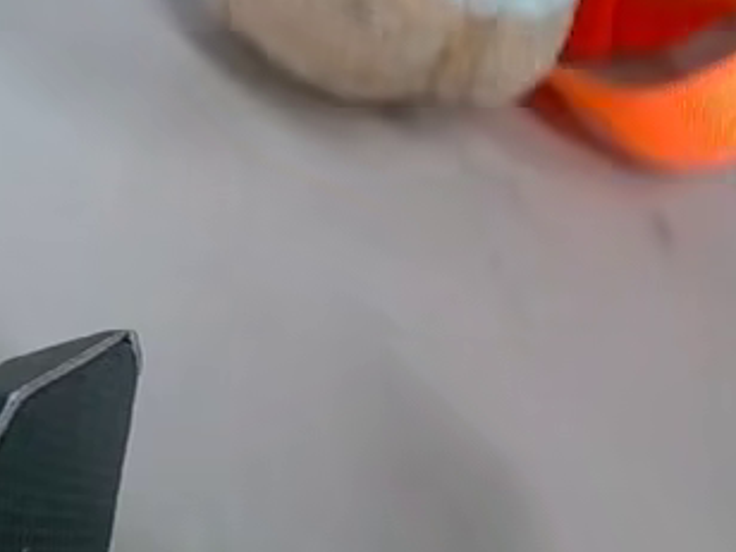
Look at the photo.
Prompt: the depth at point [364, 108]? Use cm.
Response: Approx. 21.2 centimetres.

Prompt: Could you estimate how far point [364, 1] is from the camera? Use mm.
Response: Approx. 185 millimetres.

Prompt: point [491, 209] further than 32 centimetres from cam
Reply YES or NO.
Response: NO.

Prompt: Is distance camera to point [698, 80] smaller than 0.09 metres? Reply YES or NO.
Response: NO.

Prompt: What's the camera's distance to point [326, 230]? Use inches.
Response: Approx. 7.0 inches.

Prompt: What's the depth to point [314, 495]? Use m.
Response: Approx. 0.137 metres.

